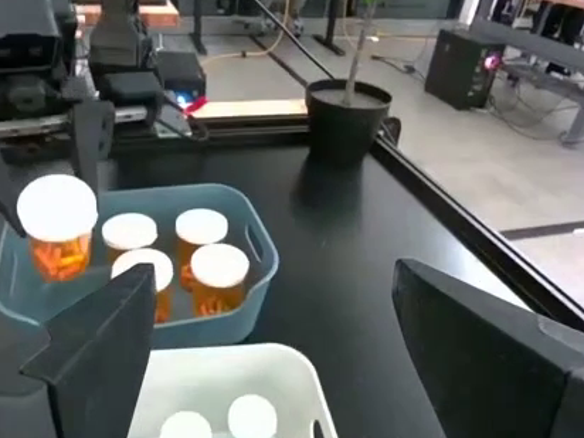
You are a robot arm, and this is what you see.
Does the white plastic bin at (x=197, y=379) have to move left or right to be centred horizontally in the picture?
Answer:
right
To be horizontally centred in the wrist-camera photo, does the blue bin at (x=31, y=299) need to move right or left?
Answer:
right
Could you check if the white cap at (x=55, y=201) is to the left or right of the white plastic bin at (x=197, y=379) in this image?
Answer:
left
